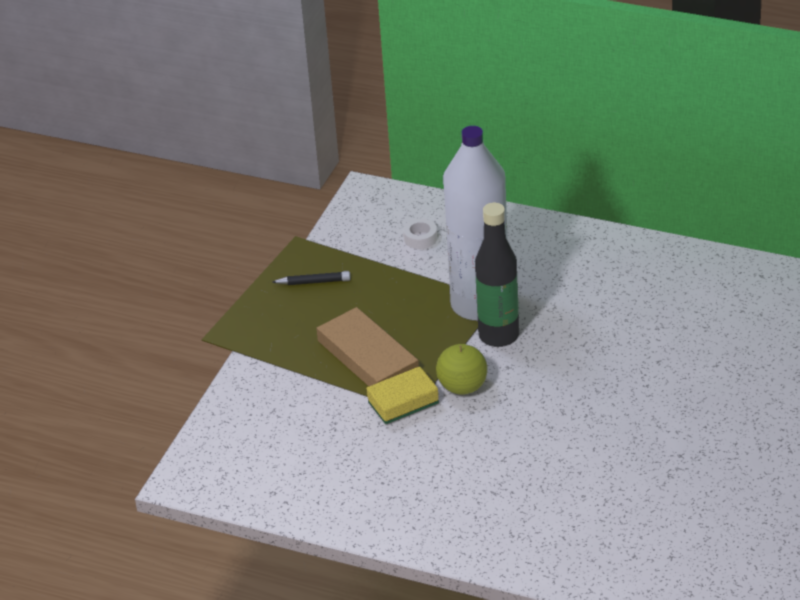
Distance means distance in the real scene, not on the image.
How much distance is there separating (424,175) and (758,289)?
0.71 meters

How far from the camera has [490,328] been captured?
11.128ft

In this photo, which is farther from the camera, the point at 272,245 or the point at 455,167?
the point at 272,245

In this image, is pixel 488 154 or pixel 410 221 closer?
pixel 488 154

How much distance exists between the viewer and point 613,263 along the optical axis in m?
3.54

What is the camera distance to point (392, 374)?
3.34 metres

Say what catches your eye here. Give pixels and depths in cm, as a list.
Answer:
- sponge (402, 395): 329.7 cm
- marker (314, 278): 353.3 cm

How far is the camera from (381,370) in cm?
334.4

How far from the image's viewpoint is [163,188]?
477.0 cm

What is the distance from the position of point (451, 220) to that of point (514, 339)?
0.20 meters

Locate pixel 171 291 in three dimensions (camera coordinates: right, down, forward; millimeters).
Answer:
(-439, -16, 4520)

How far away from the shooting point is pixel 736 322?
3.42 m

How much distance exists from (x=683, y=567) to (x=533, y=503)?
0.23 metres

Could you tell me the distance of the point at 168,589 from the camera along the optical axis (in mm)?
3926

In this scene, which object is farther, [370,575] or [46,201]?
[46,201]

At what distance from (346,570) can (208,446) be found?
715mm

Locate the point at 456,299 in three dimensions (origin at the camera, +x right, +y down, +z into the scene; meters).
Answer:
(0.083, -0.001, 3.452)

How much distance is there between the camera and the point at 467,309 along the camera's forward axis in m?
3.45
